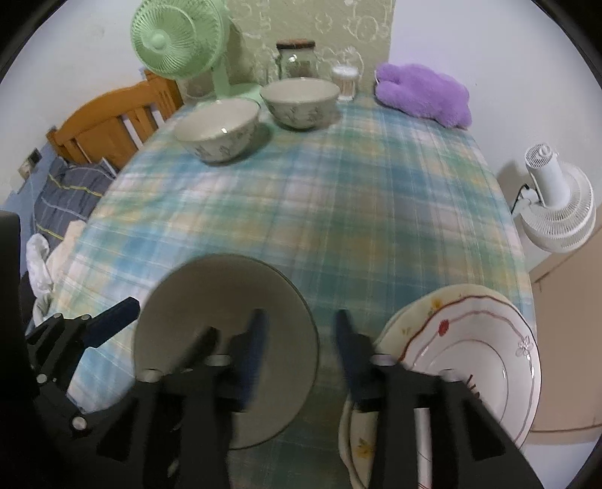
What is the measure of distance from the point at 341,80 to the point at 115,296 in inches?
20.91

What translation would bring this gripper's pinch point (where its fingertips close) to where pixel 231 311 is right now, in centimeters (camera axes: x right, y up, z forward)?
(-4.4, 0.2, 1.2)

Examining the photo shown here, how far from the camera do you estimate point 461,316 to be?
14.5cm

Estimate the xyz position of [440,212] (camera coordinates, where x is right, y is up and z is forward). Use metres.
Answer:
(0.180, 0.058, 0.254)

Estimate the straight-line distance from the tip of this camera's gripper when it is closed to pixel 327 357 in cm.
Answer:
7.7

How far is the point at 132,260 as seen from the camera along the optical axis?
0.781ft

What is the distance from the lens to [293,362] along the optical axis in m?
0.12

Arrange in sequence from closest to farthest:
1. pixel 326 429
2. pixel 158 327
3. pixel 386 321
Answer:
pixel 158 327 → pixel 326 429 → pixel 386 321

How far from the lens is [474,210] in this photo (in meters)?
0.26

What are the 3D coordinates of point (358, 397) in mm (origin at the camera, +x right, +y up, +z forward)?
(20, -46, 65)

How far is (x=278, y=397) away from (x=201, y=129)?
14.08 inches

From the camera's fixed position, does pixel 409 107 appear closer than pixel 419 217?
No

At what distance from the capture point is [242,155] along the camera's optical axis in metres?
0.32

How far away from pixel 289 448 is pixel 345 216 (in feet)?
0.79

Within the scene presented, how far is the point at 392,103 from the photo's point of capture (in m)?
0.37

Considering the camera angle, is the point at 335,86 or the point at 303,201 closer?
the point at 303,201

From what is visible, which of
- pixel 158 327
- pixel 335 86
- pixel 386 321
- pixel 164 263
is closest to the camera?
pixel 158 327

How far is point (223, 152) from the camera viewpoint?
267 millimetres

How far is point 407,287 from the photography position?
0.689 feet

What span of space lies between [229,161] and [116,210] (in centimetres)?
20.6

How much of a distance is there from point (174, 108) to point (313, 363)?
72.1cm

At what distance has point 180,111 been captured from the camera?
1.426 feet

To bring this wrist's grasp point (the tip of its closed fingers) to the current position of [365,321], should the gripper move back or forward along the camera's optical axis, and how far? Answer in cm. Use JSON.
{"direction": "forward", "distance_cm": 6.8}

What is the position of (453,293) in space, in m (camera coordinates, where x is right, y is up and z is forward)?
(0.128, -0.030, 0.160)

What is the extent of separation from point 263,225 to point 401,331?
176 mm

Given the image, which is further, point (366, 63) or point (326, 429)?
point (366, 63)

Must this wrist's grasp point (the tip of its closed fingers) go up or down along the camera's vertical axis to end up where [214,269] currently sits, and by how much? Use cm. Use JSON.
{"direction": "up", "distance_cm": 2.9}
